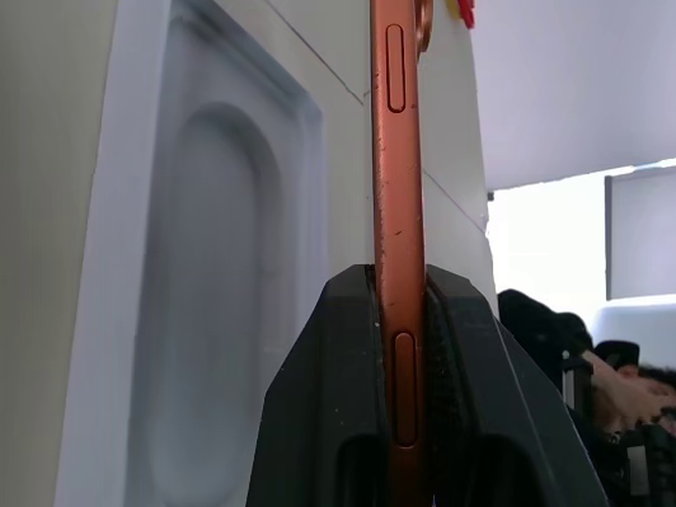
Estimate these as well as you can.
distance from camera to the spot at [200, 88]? 173 millimetres.
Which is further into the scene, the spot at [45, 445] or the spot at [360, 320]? The spot at [45, 445].
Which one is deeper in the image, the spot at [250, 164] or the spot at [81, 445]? The spot at [250, 164].
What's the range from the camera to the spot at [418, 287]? 80 millimetres.
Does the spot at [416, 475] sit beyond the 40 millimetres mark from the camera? Yep.
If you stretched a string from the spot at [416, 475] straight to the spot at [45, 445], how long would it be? 88 millimetres.
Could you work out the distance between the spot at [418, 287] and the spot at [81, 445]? 91 millimetres.
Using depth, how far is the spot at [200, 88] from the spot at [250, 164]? 36 millimetres.
